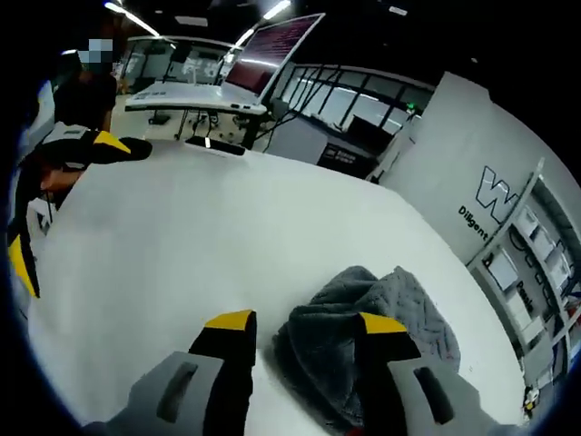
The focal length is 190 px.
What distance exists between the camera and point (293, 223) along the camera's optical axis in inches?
12.00

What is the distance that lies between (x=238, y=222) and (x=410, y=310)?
23.7 centimetres

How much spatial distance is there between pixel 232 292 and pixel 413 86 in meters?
4.13

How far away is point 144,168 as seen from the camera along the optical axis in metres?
0.24

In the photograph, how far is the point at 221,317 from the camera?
0.287 ft

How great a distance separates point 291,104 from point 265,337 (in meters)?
6.38

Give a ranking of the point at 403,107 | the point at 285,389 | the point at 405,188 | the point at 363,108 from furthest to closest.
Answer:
the point at 363,108
the point at 403,107
the point at 405,188
the point at 285,389

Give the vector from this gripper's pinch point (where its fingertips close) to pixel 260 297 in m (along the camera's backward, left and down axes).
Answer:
(-0.053, 0.054, 0.016)

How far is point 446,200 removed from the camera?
1909 millimetres

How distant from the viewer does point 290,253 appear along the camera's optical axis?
24.9 centimetres

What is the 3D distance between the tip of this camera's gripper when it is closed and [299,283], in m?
0.09

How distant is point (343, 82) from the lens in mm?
3787

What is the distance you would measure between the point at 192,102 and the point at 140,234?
0.723ft

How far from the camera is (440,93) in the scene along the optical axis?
1.59 metres

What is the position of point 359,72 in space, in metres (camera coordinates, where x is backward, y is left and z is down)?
(-3.352, -1.383, -3.721)

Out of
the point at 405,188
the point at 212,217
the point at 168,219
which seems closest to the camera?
the point at 168,219

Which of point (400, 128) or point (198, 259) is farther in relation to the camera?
point (400, 128)

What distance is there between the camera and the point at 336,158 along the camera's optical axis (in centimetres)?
211.9

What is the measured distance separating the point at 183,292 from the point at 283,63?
37.3 cm

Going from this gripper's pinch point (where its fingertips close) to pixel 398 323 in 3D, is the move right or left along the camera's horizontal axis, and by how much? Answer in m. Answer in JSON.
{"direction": "right", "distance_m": 0.040}

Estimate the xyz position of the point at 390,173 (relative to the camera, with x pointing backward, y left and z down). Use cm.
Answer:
(-236.2, -120.9, -73.6)

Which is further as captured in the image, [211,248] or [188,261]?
[211,248]

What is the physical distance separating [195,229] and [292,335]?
0.544ft

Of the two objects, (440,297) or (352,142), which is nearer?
(440,297)

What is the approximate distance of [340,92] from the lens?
3886mm

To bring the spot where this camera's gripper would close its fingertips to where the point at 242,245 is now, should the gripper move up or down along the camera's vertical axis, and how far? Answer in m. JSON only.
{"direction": "up", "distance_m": 0.033}

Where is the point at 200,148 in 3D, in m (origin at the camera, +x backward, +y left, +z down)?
(-0.363, 0.231, -0.177)
